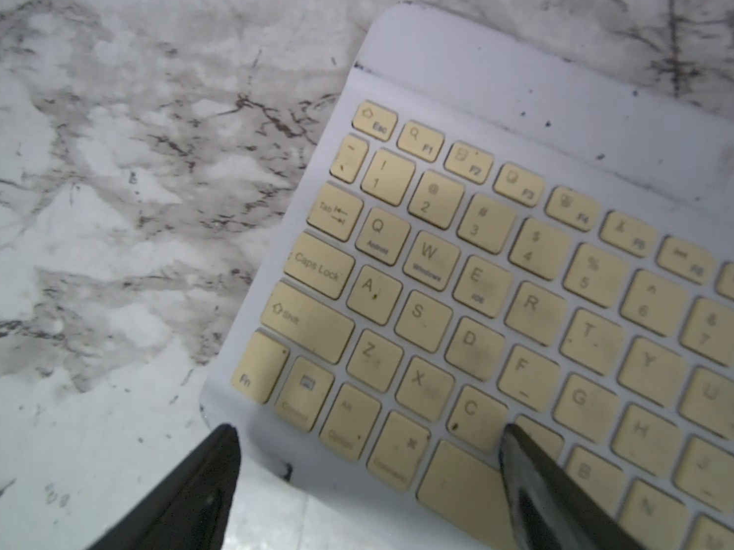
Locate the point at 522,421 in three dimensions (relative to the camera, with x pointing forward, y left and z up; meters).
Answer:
(0.099, -0.045, -0.040)

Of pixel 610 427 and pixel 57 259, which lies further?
pixel 57 259

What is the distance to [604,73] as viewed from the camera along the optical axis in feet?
0.349

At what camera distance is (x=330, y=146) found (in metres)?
0.111

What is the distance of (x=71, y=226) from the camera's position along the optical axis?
125mm

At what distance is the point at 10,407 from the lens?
122 mm

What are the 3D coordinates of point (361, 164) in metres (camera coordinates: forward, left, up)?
(0.109, 0.002, 0.035)

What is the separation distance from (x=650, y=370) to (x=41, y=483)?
201 mm

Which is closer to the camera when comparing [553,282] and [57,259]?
[553,282]

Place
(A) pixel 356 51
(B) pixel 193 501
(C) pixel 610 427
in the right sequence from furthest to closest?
(A) pixel 356 51, (C) pixel 610 427, (B) pixel 193 501

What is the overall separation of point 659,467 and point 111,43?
23.2 centimetres

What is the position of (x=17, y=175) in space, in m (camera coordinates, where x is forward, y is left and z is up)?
(0.129, 0.138, 0.037)

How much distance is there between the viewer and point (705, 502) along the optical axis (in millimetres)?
93

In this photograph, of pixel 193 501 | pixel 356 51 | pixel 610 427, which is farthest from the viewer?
pixel 356 51

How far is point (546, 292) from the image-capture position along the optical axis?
0.101 metres

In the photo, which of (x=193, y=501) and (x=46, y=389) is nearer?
(x=193, y=501)

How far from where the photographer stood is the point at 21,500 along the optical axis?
0.119 m

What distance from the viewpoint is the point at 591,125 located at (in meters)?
0.104

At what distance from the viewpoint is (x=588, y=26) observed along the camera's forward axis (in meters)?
0.108

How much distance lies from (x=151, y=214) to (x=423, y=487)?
0.126 m

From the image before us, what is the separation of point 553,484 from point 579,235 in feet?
0.215

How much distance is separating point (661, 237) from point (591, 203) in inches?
0.85

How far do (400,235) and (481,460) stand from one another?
2.64 inches
